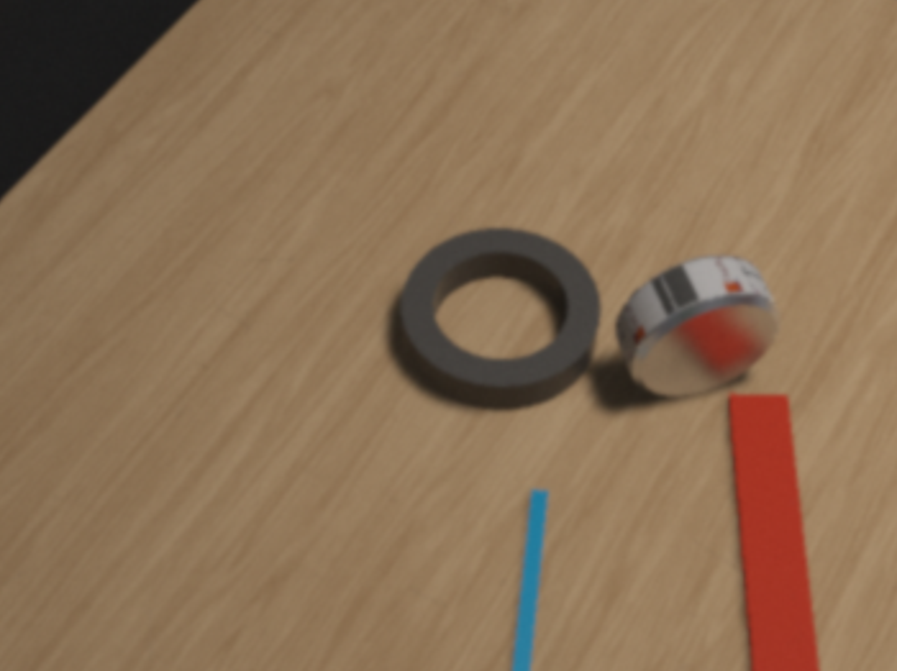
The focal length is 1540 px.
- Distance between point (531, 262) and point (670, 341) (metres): 0.117
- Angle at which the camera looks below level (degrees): 53
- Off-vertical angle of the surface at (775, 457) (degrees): 90
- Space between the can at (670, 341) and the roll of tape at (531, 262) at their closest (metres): 0.013
